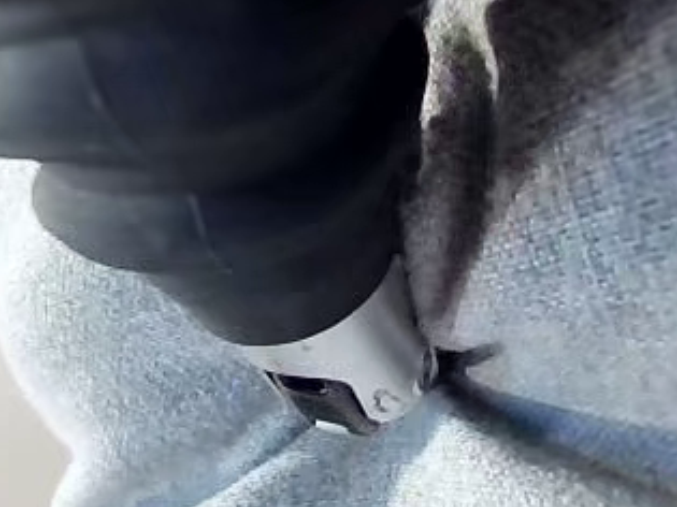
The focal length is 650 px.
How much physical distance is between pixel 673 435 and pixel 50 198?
0.072m

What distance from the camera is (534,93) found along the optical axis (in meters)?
0.072

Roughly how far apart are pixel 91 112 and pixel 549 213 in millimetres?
47

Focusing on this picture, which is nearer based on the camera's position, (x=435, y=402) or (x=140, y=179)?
(x=140, y=179)

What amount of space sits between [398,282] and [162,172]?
0.122 ft

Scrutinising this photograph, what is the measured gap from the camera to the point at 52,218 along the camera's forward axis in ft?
0.239

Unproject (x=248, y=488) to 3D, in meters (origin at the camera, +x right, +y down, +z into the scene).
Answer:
(-0.015, 0.040, 0.114)

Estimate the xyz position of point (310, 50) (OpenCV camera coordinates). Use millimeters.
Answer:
(-2, -18, 56)

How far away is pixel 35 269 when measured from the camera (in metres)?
0.114

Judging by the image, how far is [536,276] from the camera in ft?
0.240

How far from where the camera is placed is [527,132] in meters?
0.072

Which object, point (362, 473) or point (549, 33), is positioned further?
point (362, 473)

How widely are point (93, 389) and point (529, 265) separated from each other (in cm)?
7.9

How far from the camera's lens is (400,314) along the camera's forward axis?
3.53 inches

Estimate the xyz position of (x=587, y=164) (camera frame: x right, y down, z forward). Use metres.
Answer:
(0.027, -0.010, 0.068)

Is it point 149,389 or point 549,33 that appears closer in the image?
point 549,33

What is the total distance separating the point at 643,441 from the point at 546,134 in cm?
3.7

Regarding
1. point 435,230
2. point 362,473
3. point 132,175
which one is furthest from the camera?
point 362,473

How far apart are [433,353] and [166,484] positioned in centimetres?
5.8

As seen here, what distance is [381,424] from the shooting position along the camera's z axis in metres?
0.102

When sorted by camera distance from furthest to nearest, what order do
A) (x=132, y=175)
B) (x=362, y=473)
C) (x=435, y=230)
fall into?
(x=362, y=473), (x=435, y=230), (x=132, y=175)

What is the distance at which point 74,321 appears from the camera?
114 millimetres

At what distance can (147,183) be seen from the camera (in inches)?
2.55
